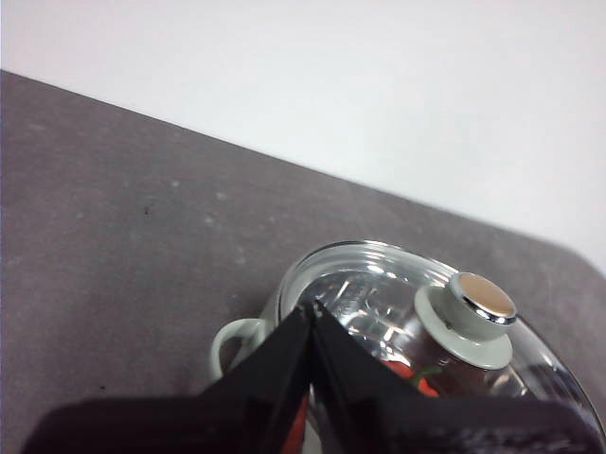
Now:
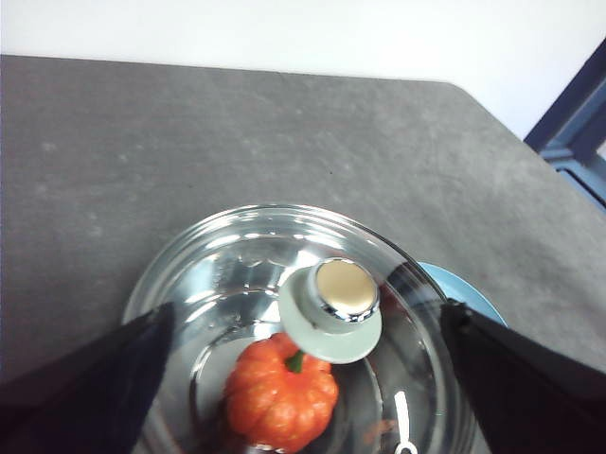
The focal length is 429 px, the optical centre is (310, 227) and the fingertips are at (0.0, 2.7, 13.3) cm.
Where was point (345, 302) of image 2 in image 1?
[485, 305]
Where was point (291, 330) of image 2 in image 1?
[429, 324]
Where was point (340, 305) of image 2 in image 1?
[481, 305]
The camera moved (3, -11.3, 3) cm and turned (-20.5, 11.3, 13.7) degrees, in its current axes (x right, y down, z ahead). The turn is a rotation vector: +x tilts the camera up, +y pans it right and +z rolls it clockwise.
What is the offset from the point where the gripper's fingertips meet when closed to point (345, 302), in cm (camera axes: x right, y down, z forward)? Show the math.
Same point in image 1: (485, 305)
Lens distortion: small
With the camera's turn undone = (485, 305) rotated by (20.5, -11.3, -13.7) degrees = (389, 119)
Shift in y = 119 − 302 = -183 px
Pixels from centre = 119 − 227 = -108 px
Depth = (focal length × move down − pixels from centre × move ahead) / shift = (429 × (-11.3) − (-108) × 3) / (-183) = (-4847.7 − (-324)) / (-183) = -4523.7 / (-183) = 24.7 cm
Right of the camera = (x − centre x) × depth / focal length = (345 − 310) × 24.7 / 429 = 2.0 cm
Down from the camera = (y − centre y) × depth / focal length = (302 − 227) × 24.7 / 429 = 4.3 cm
Offset = (right, down, depth) − fingertips = (2.0, 4.3, 24.7) − (0.0, 2.7, 13.3) = (2.0, 1.6, 11.4) cm
Would closing now pinch that exact spot? no
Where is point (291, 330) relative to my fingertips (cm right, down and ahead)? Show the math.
Same point in image 1: (429, 324)
Lens distortion: small
With the camera's turn undone = (429, 324) rotated by (20.5, -11.3, -13.7) degrees = (342, 149)
Shift in y = 149 − 330 = -181 px
Pixels from centre = 149 − 227 = -78 px
Depth = (focal length × move down − pixels from centre × move ahead) / shift = (429 × (-11.3) − (-78) × 3) / (-181) = (-4847.7 − (-234)) / (-181) = -4613.7 / (-181) = 25.5 cm
Right of the camera = (x − centre x) × depth / focal length = (291 − 310) × 25.5 / 429 = -1.1 cm
Down from the camera = (y − centre y) × depth / focal length = (330 − 227) × 25.5 / 429 = 6.1 cm
Offset = (right, down, depth) − fingertips = (-1.1, 6.1, 25.5) − (0.0, 2.7, 13.3) = (-1.1, 3.4, 12.2) cm
Would closing now pinch that exact spot? no
